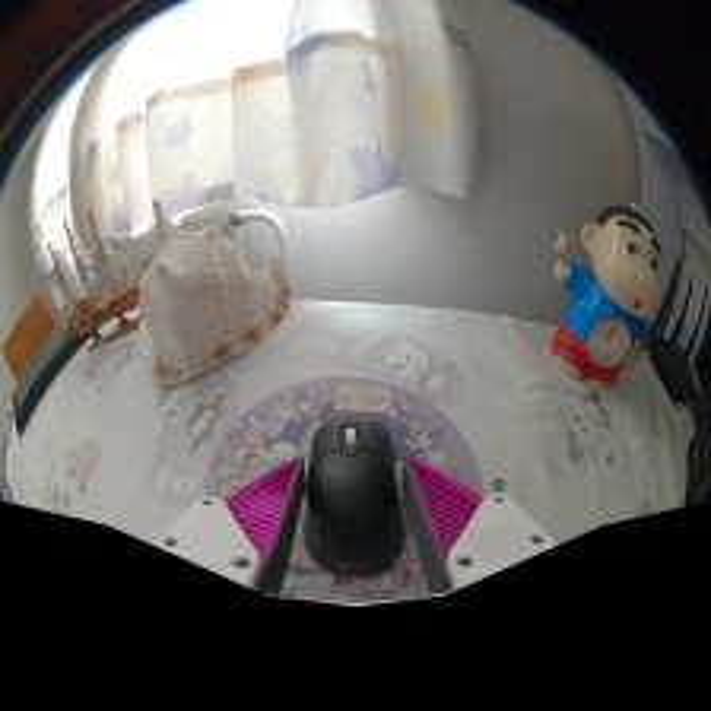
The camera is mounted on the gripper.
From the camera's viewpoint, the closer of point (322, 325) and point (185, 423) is point (185, 423).
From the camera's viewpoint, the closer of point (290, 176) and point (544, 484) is point (544, 484).
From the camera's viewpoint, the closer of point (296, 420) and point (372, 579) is point (372, 579).
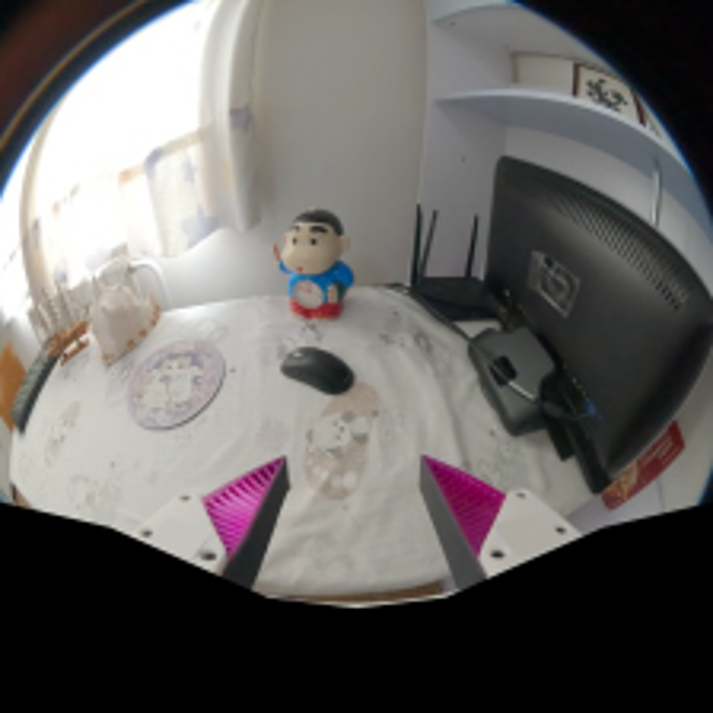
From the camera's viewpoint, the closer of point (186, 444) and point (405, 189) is point (186, 444).
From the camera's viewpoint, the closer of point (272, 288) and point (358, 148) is point (358, 148).
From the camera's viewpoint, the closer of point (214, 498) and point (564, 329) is point (214, 498).
